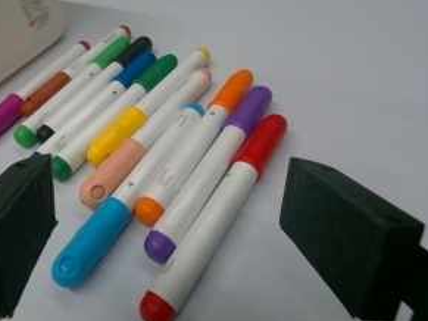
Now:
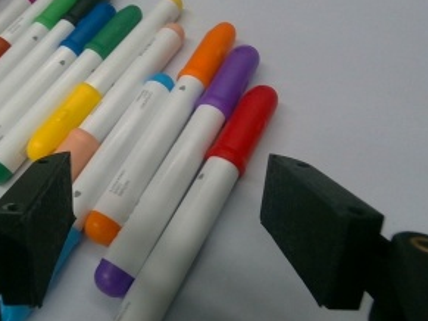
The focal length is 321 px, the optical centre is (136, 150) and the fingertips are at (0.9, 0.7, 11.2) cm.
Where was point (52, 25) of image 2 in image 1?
[105, 66]
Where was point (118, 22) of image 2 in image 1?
[159, 66]
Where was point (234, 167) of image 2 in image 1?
[255, 170]
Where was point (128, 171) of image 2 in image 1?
[171, 170]
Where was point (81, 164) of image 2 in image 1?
[133, 163]
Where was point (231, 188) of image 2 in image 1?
[251, 187]
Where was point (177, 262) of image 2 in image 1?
[210, 236]
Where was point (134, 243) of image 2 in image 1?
[177, 220]
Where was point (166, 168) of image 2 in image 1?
[201, 169]
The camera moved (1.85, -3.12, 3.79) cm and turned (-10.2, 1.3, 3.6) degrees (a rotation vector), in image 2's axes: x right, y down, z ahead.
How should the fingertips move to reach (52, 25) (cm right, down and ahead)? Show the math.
Same point in image 1: (105, 66)
Lens distortion: small
Without the rotation = (105, 66) rotated by (10.2, -1.3, -3.6) degrees = (88, 4)
Shift in x = 88 - 52 = 36 px
Pixels from centre = 88 - 136 = -48 px
Depth = (focal length × move right - pixels from centre × move ahead) / shift = (321 × 1.85 - (-48) × 3.79) / 36 = (593.85 - (-181.92)) / 36 = 775.77 / 36 = 21.5 cm
Right of the camera = (x - centre x) × depth / focal length = (52 - 136) × 21.5 / 321 = -5.6 cm
Down from the camera = (y - centre y) × depth / focal length = (25 - 150) × 21.5 / 321 = -8.4 cm
From the fingertips = (right, down, depth) - fingertips = (-5.6, -8.4, 21.5) - (0.9, 0.7, 11.2) = (-6.5, -9.1, 10.3) cm
Between the fingers? no
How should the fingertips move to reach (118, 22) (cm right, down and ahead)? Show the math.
Same point in image 1: (159, 66)
Lens distortion: small
Without the rotation = (159, 66) rotated by (10.2, -1.3, -3.6) degrees = (145, 0)
Shift in x = 145 - 118 = 27 px
Pixels from centre = 145 - 136 = 9 px
Depth = (focal length × move right - pixels from centre × move ahead) / shift = (321 × 1.85 - 9 × 3.79) / 27 = (593.85 - 34.11) / 27 = 559.74 / 27 = 20.7 cm
Right of the camera = (x - centre x) × depth / focal length = (118 - 136) × 20.7 / 321 = -1.2 cm
Down from the camera = (y - centre y) × depth / focal length = (22 - 150) × 20.7 / 321 = -8.3 cm
From the fingertips = (right, down, depth) - fingertips = (-1.2, -8.3, 20.7) - (0.9, 0.7, 11.2) = (-2.1, -9.0, 9.5) cm
Between the fingers? no
